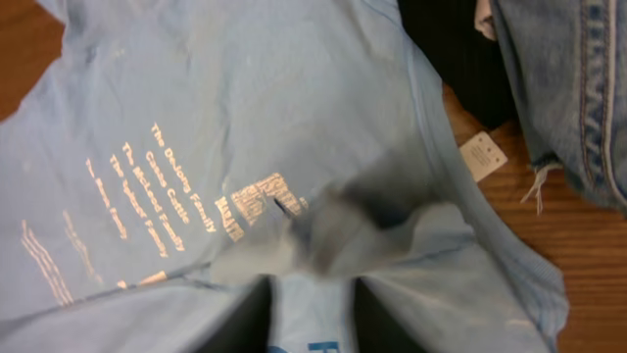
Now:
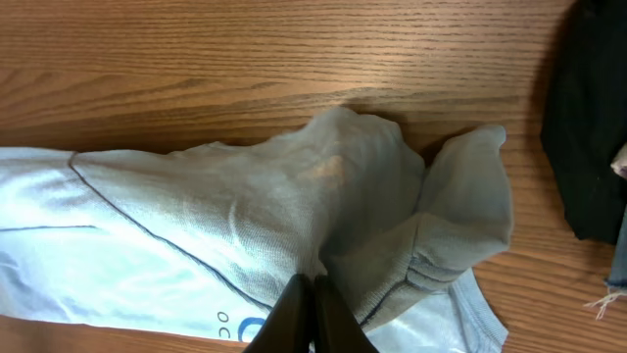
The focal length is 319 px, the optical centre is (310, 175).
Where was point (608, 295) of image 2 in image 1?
[537, 177]
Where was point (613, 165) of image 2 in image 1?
[477, 26]
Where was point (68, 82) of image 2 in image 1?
out of view
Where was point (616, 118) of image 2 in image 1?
out of view
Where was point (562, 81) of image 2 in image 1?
out of view
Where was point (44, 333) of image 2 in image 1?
out of view
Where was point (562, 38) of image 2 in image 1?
out of view
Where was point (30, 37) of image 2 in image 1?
out of view
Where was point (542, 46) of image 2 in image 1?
out of view
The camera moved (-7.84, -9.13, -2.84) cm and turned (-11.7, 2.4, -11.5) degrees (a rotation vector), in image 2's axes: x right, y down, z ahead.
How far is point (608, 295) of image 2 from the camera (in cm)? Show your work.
Same point in image 1: (537, 177)
Lens distortion: small
Without the rotation = (537, 177) rotated by (11.7, -2.4, 11.5) degrees = (520, 156)
Shift in y = 156 − 295 = -139 px
Pixels from centre = 156 − 175 = -19 px
Depth = (focal length × move down − pixels from centre × move ahead) ÷ shift = (319 × (-9.13) − (-19) × (-2.84)) ÷ (-139) = (-2912.47 − 53.96) ÷ (-139) = -2966.43 ÷ (-139) = 21.3 cm
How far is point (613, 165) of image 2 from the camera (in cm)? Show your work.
Same point in image 1: (477, 26)
Lens distortion: small
Without the rotation = (477, 26) rotated by (11.7, -2.4, 11.5) degrees = (514, -17)
Shift in y = -17 − 165 = -182 px
Pixels from centre = -17 − 175 = -192 px
Depth = (focal length × move down − pixels from centre × move ahead) ÷ shift = (319 × (-9.13) − (-192) × (-2.84)) ÷ (-182) = (-2912.47 − 545.28) ÷ (-182) = -3457.75 ÷ (-182) = 19.0 cm
